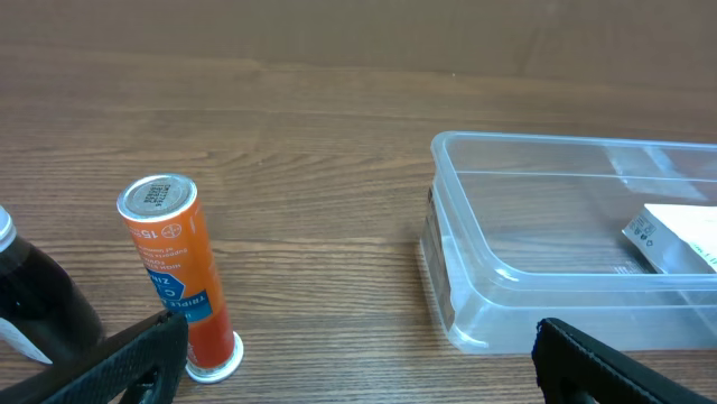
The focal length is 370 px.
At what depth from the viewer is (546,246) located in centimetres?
32.7

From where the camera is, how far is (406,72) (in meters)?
0.585

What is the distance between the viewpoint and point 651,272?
0.318 metres

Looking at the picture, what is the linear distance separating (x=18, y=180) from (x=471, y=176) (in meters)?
0.390

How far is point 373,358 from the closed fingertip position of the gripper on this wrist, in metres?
0.157

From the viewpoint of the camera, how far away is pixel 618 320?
0.230 m

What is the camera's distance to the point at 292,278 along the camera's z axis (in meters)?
0.274

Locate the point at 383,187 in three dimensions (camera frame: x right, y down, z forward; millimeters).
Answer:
(24, -15, 365)

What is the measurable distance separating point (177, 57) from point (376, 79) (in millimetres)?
299

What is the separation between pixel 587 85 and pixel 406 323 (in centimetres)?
59.3

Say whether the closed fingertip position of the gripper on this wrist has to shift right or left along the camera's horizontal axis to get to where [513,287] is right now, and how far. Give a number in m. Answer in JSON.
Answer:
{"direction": "right", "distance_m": 0.079}

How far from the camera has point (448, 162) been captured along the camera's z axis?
0.231m

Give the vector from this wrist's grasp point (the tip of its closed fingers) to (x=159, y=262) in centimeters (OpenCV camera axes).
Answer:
(-7.7, -1.1, 4.6)

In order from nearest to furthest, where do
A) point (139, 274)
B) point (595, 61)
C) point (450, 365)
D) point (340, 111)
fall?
point (450, 365) → point (139, 274) → point (340, 111) → point (595, 61)

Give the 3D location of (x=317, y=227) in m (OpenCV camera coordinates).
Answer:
(-0.036, 0.021, 0.316)

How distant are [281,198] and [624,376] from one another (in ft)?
0.987

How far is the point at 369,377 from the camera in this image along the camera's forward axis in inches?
8.95

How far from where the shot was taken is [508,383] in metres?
0.234

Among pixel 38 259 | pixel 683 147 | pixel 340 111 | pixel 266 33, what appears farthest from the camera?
pixel 266 33

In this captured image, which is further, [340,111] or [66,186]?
[340,111]

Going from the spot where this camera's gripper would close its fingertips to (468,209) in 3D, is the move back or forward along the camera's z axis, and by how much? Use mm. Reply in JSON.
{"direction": "forward", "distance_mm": 105}

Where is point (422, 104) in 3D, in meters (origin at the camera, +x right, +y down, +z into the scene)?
(0.088, -0.137, 0.509)

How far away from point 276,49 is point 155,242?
0.495 m

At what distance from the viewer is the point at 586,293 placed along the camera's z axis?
199mm

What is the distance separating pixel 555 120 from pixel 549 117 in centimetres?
1.1

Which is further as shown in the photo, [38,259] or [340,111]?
[340,111]

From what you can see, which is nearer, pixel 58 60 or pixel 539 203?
pixel 539 203
